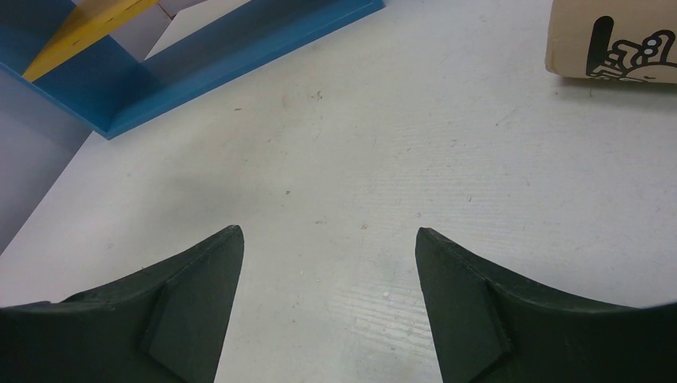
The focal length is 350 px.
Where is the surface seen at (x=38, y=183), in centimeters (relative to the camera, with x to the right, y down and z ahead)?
(-53.9, -1.4, 62.1)

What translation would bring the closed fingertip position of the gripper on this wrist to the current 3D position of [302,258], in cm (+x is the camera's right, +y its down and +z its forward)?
(-2.4, 3.8, 13.6)

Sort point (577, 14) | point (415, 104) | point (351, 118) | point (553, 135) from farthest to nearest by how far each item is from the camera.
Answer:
point (351, 118)
point (415, 104)
point (553, 135)
point (577, 14)

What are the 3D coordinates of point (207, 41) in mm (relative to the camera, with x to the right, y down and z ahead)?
(-223, -262, 601)

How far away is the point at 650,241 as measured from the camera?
18.8cm

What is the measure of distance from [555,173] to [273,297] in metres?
0.225

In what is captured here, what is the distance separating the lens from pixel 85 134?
2.250 ft

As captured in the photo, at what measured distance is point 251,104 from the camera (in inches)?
17.64

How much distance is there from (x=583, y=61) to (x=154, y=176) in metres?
0.476

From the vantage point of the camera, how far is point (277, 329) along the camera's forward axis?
262 millimetres

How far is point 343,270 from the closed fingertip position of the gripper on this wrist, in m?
0.122

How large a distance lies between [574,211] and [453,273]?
0.156m

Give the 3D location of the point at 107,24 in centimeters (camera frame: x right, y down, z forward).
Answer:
(-28.7, -21.0, 43.0)

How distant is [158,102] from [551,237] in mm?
567

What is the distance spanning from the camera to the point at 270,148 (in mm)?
383

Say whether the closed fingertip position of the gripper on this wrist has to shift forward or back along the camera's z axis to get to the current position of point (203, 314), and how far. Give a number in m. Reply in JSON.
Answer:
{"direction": "back", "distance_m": 0.045}

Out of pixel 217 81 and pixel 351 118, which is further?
pixel 217 81

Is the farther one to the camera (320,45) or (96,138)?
(96,138)

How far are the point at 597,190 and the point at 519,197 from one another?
0.044 metres

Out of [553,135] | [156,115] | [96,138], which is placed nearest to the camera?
[553,135]

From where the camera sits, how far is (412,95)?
12.92 inches

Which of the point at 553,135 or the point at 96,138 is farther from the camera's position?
the point at 96,138

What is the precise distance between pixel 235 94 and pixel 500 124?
0.353m

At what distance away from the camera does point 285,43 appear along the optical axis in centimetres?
47.4

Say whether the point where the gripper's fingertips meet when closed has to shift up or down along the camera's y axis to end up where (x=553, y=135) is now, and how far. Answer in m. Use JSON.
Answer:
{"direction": "up", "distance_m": 0.058}

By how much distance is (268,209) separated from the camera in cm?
33.4

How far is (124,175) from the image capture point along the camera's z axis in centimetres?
50.5
